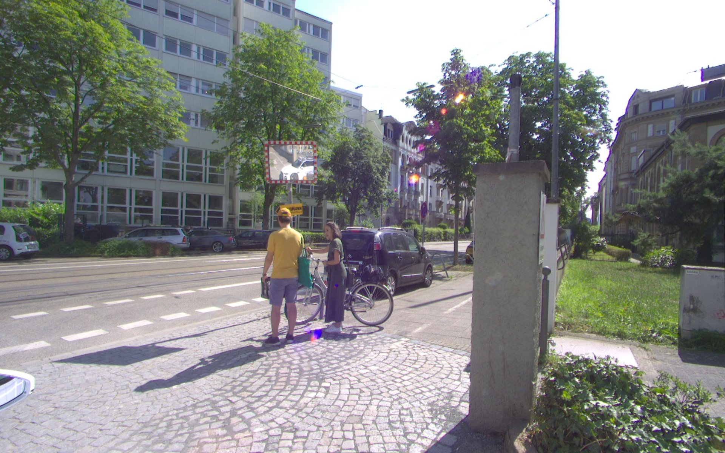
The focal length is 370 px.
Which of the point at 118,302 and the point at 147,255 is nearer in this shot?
the point at 118,302

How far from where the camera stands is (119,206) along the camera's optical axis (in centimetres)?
2897

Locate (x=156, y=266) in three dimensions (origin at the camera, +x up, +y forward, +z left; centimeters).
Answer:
(-116, 1354, 753)

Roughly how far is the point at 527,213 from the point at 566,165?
87.6 feet

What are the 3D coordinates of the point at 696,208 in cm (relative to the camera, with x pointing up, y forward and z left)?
(99, 1507, -1356)

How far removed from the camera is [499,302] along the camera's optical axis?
8.34 meters

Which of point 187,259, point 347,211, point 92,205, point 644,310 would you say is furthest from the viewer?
point 347,211

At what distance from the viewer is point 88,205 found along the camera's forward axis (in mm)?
27979

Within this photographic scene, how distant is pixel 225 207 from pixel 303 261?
3077 centimetres

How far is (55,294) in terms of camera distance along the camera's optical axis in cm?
785

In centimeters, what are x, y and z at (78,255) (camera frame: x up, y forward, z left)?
(-98, 1701, 1304)

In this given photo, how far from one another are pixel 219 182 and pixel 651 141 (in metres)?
49.4

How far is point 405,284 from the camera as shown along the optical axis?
9574 millimetres

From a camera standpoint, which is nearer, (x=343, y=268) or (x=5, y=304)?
(x=343, y=268)

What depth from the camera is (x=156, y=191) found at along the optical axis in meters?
30.3

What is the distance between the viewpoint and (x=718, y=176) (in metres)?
14.7

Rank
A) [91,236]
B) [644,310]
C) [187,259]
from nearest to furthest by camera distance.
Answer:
[644,310] → [187,259] → [91,236]

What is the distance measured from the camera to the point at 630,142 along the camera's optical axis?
47.5 metres

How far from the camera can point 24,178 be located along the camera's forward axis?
80.7 ft

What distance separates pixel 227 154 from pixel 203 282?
2086 cm

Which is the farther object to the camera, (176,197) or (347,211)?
(347,211)

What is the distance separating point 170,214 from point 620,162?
59.3m

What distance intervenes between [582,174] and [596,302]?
76.8 ft
